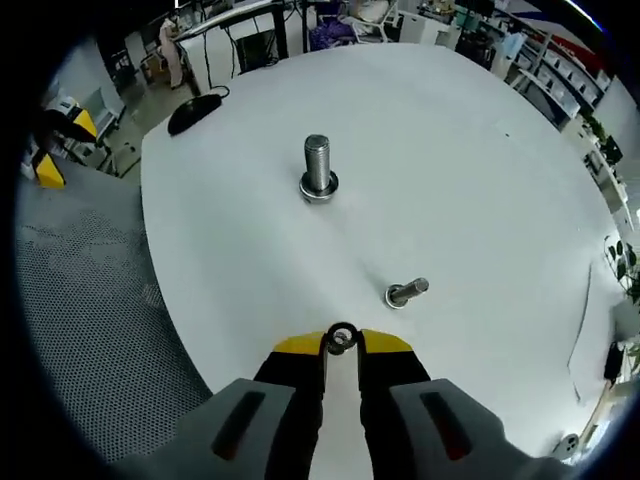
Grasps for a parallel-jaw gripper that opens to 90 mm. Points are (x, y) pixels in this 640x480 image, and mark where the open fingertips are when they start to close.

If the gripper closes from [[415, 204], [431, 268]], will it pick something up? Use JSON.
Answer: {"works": false, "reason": "misses"}

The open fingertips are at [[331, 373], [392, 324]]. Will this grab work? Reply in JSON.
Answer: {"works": false, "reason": "misses"}

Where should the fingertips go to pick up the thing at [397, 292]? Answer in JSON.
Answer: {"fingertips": [[398, 271], [414, 312]]}

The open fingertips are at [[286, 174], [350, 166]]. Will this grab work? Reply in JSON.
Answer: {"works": true}

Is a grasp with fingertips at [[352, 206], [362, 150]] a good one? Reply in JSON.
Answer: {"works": false, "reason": "misses"}

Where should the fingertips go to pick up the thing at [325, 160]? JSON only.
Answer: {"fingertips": [[294, 171], [343, 169]]}

